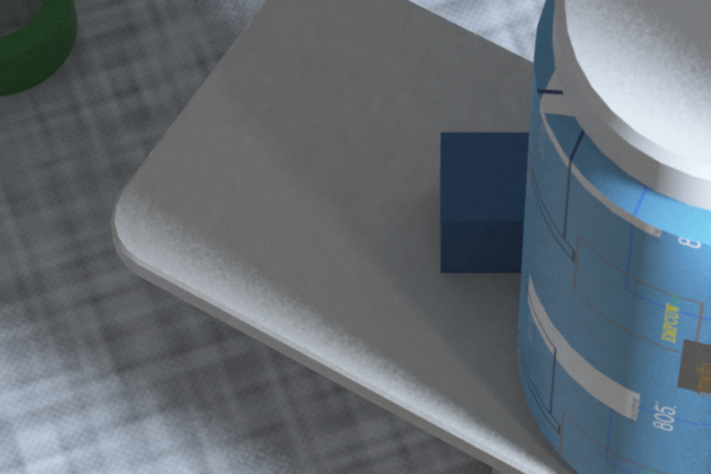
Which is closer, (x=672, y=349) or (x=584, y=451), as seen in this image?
(x=672, y=349)

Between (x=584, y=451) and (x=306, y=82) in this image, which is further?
(x=306, y=82)

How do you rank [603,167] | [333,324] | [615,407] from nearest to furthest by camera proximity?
[603,167] → [615,407] → [333,324]

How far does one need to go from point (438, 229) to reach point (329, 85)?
1.97 inches

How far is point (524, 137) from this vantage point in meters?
0.79

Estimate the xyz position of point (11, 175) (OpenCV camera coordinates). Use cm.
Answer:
(-9.7, -1.7, 92.4)

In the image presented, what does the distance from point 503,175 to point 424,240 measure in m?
0.03

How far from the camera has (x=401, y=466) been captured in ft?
2.87

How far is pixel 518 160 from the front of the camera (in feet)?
2.57

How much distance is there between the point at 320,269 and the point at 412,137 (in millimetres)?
44

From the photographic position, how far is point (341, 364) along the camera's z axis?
78.4cm

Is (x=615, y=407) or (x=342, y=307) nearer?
(x=615, y=407)

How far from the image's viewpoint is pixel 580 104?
0.65 meters

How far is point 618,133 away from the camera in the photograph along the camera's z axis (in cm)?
64.0

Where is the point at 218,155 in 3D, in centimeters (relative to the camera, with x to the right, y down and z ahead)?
(-3.4, -2.0, 81.4)

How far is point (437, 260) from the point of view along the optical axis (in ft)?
2.62

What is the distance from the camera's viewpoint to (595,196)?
25.87 inches

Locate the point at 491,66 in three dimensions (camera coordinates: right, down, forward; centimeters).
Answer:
(3.4, -4.3, 82.6)

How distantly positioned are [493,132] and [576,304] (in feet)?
0.41

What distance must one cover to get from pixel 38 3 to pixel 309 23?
0.476 ft

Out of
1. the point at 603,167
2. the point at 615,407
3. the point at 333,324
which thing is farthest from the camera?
the point at 333,324

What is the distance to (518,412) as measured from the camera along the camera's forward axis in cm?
77.6

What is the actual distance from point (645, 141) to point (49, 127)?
1.077 feet
